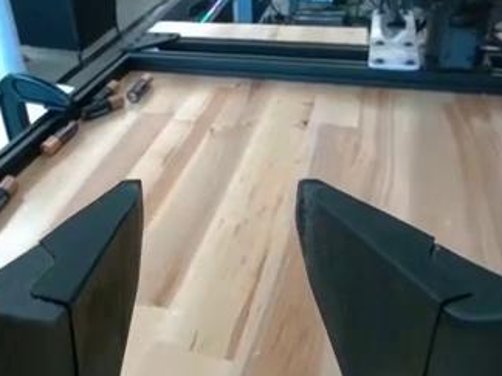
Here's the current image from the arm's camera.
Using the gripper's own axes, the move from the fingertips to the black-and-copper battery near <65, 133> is 0.12 meters to the left, 0.12 meters down and 0.35 meters forward.
